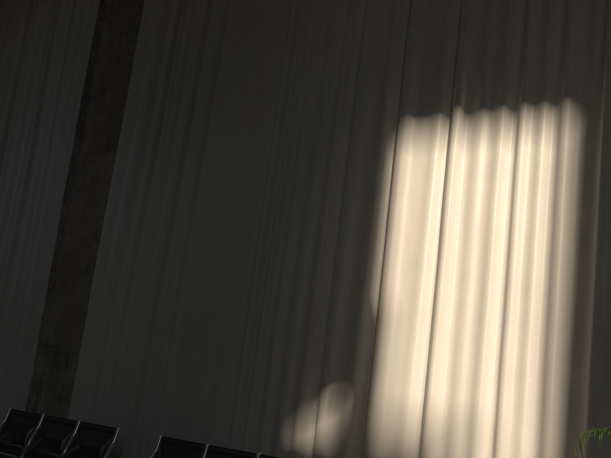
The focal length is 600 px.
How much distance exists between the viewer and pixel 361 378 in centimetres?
589

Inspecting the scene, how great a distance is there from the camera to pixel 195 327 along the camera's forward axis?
7014 millimetres

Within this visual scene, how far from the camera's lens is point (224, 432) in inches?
254

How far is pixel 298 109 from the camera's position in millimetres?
7267

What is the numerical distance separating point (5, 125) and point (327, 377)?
705 centimetres

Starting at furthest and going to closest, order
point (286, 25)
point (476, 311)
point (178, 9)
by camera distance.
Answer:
point (178, 9)
point (286, 25)
point (476, 311)

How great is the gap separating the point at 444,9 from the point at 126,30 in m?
4.98

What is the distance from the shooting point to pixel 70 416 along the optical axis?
7.54 meters

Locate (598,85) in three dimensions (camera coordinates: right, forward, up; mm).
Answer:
(2709, 5698, 1317)

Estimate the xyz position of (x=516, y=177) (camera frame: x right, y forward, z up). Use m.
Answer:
(2.00, 5.74, 0.48)

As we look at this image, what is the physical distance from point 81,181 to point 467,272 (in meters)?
5.95

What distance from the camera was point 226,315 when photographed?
270 inches

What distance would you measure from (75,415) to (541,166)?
627 centimetres

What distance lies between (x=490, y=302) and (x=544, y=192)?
1.14 meters

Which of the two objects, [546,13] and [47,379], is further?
[47,379]

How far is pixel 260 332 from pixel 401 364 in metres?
1.66

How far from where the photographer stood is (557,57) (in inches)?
236

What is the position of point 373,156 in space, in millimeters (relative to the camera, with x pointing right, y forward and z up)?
(731, 6571, 764)

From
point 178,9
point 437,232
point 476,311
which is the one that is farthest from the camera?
point 178,9

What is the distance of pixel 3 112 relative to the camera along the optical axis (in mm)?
10129

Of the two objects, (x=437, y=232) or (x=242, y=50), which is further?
(x=242, y=50)

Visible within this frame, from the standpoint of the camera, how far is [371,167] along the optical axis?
21.5 ft

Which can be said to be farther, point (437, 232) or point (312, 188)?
point (312, 188)
